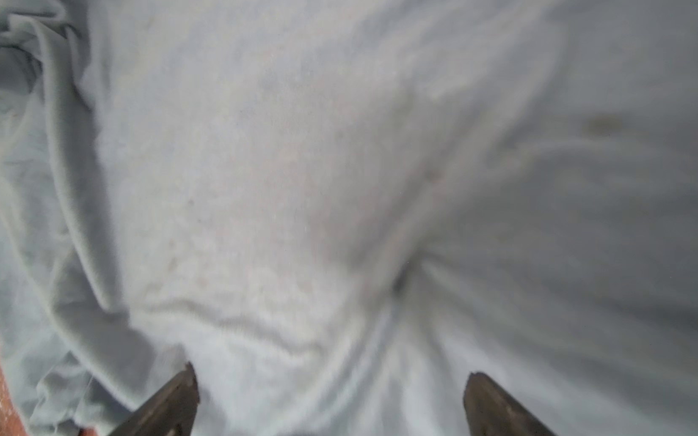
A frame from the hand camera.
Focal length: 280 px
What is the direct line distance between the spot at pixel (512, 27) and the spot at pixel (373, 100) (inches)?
2.6in
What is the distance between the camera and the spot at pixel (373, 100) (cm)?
14.8cm
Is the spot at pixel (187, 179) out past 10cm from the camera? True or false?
true
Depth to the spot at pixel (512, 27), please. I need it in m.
0.133m
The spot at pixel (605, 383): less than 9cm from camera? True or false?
false
